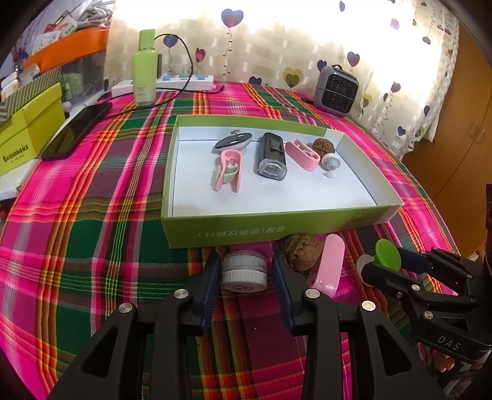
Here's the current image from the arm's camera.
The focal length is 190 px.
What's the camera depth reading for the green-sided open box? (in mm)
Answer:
127 millimeters.
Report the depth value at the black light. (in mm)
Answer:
184 millimeters.
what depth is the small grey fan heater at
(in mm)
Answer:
373 millimeters.
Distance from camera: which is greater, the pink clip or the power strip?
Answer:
The power strip.
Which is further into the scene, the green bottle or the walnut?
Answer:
The green bottle.
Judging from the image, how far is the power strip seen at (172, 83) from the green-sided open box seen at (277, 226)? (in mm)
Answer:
401 millimeters.
